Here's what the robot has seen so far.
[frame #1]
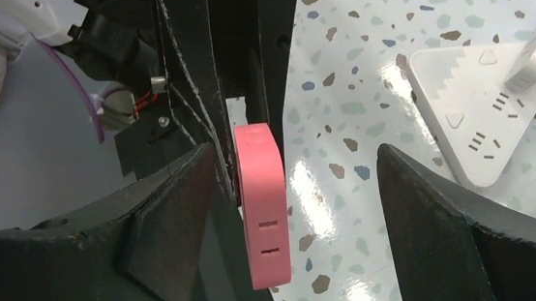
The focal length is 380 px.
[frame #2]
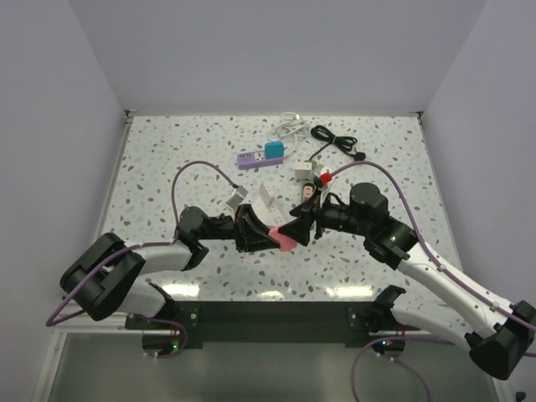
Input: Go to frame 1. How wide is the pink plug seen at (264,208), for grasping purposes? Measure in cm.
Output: About 1.7 cm.
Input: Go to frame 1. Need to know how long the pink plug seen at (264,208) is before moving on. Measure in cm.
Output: Approximately 6.9 cm.
